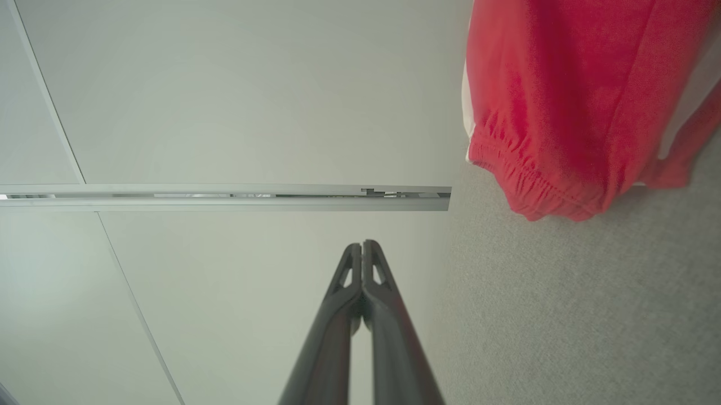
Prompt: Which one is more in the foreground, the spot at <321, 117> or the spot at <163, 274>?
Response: spot at <321, 117>

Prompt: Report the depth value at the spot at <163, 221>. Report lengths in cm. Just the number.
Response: 81.4

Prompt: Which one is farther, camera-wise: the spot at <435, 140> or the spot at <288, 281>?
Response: spot at <288, 281>

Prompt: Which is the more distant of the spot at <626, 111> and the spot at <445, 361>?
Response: spot at <445, 361>

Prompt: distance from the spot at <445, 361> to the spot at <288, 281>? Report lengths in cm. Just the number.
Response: 59.6

